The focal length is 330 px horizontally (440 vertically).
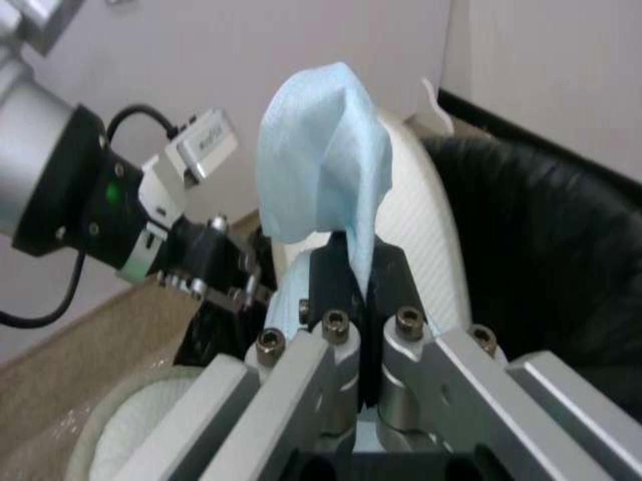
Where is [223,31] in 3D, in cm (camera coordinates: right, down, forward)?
(-17.9, -28.3, 59.0)

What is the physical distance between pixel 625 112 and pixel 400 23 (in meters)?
0.543

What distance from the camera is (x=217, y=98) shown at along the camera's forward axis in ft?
2.062

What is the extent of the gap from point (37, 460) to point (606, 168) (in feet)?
4.063

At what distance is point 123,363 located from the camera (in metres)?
0.581

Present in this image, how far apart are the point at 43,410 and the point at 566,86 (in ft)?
3.986

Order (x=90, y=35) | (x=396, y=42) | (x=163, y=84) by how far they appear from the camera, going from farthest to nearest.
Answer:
(x=396, y=42) > (x=163, y=84) > (x=90, y=35)

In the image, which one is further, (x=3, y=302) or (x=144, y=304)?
(x=144, y=304)

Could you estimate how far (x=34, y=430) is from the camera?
0.517 metres

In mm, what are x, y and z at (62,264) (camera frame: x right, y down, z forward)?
(-451, 33, 564)

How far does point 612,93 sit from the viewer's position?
75.0 cm

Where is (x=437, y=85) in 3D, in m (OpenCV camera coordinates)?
(0.385, -0.386, 1.084)

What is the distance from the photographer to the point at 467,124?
3.367 feet

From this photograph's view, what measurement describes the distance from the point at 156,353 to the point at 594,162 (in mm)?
1058

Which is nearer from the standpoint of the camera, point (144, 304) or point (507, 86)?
point (144, 304)

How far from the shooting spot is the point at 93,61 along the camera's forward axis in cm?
49.0

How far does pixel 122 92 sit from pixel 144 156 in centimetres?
8.9

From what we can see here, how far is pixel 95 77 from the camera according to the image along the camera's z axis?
0.497 metres

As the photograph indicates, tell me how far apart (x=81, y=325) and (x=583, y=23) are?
3.857ft

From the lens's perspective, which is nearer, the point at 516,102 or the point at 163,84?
the point at 163,84

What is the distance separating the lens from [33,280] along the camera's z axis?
54.5cm

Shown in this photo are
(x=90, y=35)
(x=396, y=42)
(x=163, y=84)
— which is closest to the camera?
(x=90, y=35)

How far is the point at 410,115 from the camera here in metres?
1.054
